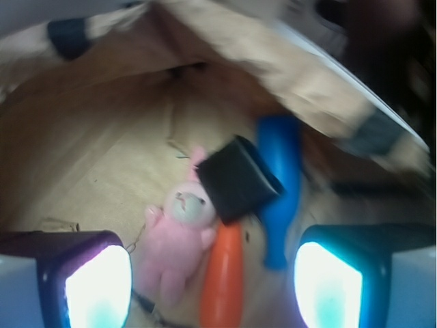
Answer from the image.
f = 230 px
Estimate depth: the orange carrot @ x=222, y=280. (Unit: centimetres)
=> The depth is 15.1 cm.
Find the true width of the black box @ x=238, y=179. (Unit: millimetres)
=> About 44 mm across.
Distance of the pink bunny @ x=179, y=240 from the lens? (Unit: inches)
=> It's about 5.6 in away.
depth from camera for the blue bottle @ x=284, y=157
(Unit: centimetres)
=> Maybe 15.8 cm.
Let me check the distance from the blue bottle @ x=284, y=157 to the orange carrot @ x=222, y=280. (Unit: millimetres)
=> ~95 mm
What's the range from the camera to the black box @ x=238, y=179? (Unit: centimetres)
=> That's 14.4 cm.
